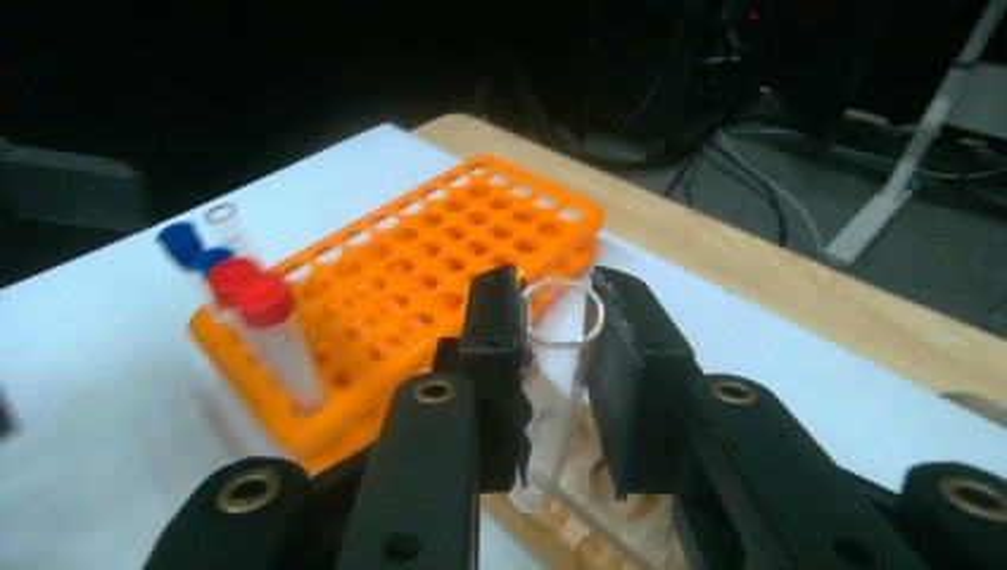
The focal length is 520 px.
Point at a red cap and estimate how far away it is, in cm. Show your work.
Pixel: (264, 300)
Edges: (243, 314), (286, 289)
Size in the image = sqrt((286 - 243)^2 + (314 - 289)^2) = 50 px
Physical size ≈ 1.7 cm
Depth = focal length * physical size / size in the image = 520 * 1.7 / 50 = 17.7 cm
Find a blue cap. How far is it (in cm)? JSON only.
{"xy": [179, 241], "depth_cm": 22.6}
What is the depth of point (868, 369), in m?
0.30
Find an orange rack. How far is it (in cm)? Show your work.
Pixel: (378, 279)
Edges: (245, 400), (582, 200)
Size in the image = sqrt((582 - 245)^2 + (400 - 200)^2) = 392 px
Physical size ≈ 23.8 cm
Depth = focal length * physical size / size in the image = 520 * 23.8 / 392 = 31.6 cm
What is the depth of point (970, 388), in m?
0.31
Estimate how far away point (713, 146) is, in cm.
174.0
